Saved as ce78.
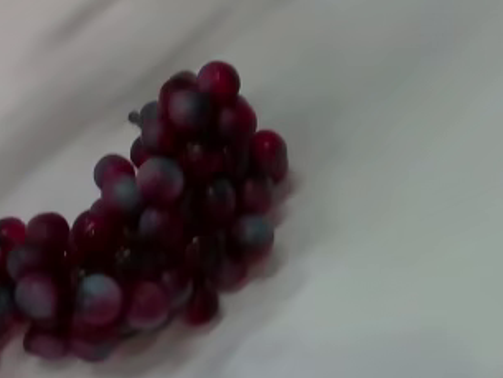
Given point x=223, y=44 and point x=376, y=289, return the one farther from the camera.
Point x=223, y=44 is the more distant one.
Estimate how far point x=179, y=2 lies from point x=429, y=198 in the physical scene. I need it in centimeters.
Estimated: 22.9 cm.
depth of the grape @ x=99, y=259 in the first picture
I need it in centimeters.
Roughly 41.0 cm.
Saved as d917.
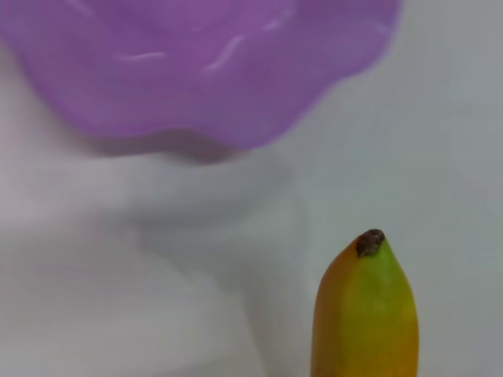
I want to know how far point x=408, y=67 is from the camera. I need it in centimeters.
Approximately 31.4 cm.
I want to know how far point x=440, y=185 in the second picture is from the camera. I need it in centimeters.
32.1 cm.
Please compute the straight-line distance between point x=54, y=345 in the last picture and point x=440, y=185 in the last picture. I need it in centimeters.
Roughly 25.2 cm in a straight line.
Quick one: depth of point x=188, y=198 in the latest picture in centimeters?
It's about 26.6 cm away.
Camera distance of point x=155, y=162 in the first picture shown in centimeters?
Its depth is about 41.3 cm.
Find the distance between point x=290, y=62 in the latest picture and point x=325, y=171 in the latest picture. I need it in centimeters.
roughly 7.6 cm
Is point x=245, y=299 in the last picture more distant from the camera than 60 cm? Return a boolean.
false
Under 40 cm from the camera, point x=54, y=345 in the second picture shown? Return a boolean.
true
